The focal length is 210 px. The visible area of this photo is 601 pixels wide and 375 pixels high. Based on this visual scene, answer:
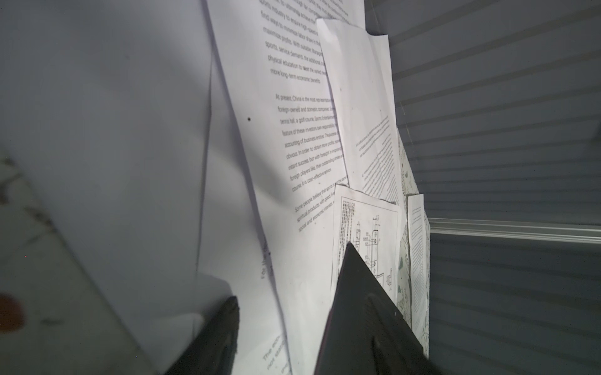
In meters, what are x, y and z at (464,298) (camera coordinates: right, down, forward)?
(0.490, 0.311, 0.632)

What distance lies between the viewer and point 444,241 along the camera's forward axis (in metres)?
0.73

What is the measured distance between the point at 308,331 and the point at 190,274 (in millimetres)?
97

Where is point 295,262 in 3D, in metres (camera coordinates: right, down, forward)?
(-0.004, 0.044, 0.133)

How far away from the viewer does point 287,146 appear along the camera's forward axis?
0.428 feet

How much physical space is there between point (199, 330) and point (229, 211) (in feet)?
0.15

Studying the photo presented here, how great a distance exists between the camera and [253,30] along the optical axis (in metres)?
0.11

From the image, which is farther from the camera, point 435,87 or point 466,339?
point 466,339

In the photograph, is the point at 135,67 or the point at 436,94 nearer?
the point at 135,67

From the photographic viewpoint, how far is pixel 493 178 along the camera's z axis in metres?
0.49

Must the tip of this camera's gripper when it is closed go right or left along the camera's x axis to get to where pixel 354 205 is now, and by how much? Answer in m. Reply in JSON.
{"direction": "right", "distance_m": 0.054}

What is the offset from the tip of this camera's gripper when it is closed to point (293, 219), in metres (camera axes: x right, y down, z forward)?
(-0.004, -0.032, 0.039)

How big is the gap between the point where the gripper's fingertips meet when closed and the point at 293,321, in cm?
4.4

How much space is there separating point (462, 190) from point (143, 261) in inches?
27.19

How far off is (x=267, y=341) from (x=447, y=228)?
2.651 feet

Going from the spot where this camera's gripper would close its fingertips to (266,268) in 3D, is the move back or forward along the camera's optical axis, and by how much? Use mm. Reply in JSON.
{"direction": "forward", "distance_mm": 19}

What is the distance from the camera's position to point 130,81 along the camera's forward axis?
6.9cm

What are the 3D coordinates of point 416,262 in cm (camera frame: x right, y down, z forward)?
(25.6, 15.4, 46.8)

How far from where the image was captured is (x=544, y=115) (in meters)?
0.34

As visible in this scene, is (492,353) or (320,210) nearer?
(320,210)

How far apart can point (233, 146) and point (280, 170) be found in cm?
3.3

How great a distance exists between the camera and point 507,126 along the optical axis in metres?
0.37

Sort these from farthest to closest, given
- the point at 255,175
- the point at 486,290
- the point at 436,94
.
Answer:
the point at 486,290
the point at 436,94
the point at 255,175

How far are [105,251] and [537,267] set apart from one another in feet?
2.94

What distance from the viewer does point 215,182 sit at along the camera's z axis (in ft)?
0.30

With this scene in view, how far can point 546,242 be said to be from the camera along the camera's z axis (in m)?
0.59

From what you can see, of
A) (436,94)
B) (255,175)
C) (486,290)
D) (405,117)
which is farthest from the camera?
(486,290)
